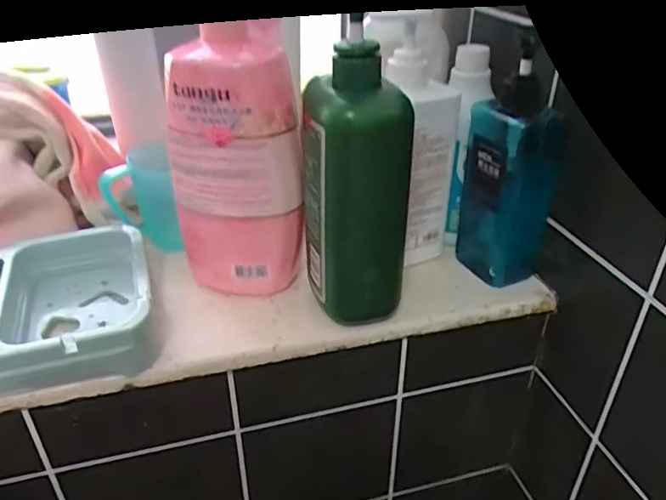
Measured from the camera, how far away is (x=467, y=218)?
0.523 meters

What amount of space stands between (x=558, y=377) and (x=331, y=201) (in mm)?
325

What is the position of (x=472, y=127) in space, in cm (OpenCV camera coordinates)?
(11.7, -10.3, 46.3)

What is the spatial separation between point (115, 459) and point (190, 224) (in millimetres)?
203

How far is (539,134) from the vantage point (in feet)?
1.486

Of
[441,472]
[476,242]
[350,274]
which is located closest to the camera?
[350,274]

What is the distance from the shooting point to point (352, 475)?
0.550 meters

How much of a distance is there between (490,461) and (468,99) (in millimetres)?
387

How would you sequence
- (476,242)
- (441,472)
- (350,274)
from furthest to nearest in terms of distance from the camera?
(441,472), (476,242), (350,274)

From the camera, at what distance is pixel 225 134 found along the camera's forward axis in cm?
41.5

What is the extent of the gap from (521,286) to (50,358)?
392 millimetres

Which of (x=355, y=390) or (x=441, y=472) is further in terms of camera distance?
(x=441, y=472)

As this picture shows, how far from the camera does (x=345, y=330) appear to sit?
1.479 ft

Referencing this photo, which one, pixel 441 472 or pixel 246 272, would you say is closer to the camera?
pixel 246 272

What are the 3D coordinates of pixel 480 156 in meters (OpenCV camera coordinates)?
(0.125, -0.080, 0.469)

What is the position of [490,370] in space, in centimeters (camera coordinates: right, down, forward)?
(15.1, 11.5, 52.9)

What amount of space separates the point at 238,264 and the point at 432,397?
22.5 centimetres

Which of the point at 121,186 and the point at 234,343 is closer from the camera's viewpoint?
the point at 234,343

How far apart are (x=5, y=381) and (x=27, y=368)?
1.8 cm

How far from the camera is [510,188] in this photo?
0.462 m

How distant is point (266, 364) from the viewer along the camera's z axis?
1.443 ft

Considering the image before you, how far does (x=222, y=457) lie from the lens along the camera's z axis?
0.490m

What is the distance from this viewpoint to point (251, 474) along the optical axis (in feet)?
1.676
